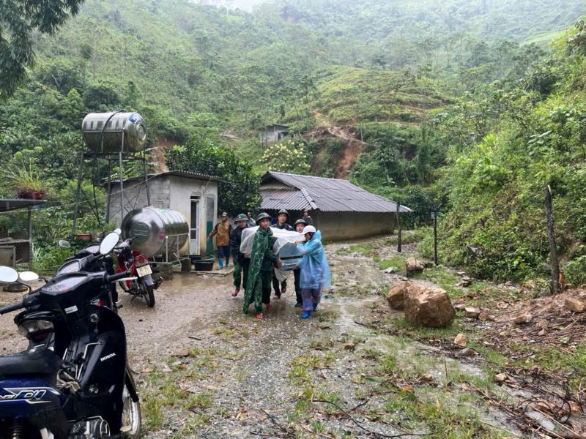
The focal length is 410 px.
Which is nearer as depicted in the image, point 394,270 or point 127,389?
point 127,389

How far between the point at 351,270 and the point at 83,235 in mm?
7539

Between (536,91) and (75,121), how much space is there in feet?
87.1

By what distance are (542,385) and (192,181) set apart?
11.2 m

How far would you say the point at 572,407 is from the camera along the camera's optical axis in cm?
375

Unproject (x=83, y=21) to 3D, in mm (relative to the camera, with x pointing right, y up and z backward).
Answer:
(-23069, 21780, -44781)

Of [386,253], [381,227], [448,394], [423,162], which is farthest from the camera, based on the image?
[423,162]

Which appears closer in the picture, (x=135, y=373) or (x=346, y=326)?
(x=135, y=373)

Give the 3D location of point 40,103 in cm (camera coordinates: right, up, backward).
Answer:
(-1611, 741, -2600)

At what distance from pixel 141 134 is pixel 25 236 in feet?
13.3

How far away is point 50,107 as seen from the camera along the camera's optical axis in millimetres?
26031

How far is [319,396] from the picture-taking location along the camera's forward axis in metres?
4.09

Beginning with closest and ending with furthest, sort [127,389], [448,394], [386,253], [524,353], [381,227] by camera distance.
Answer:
[127,389], [448,394], [524,353], [386,253], [381,227]

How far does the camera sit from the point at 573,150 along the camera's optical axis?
9656mm

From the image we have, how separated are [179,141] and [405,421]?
34.5 meters

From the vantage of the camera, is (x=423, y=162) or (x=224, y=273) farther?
(x=423, y=162)

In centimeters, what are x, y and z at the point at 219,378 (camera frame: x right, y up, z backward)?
(-83, -179, -457)

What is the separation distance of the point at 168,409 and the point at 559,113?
34.8 feet

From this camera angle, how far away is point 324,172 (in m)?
38.1

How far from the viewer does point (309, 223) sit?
52.0 feet

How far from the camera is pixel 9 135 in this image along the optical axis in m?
21.7

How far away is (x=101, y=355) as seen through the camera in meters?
2.67

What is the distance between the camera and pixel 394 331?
6.34 m
